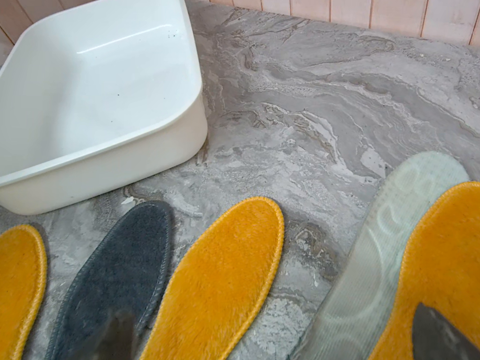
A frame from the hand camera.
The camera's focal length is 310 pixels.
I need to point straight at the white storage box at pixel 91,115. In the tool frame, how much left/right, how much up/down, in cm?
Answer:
Left 25.5cm, down 6.5cm.
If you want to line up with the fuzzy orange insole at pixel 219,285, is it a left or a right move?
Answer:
Left.
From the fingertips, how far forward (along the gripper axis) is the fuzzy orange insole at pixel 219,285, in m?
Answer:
0.114m.
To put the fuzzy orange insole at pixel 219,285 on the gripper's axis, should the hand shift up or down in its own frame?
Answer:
Down.
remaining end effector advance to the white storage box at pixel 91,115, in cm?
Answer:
33.4cm.
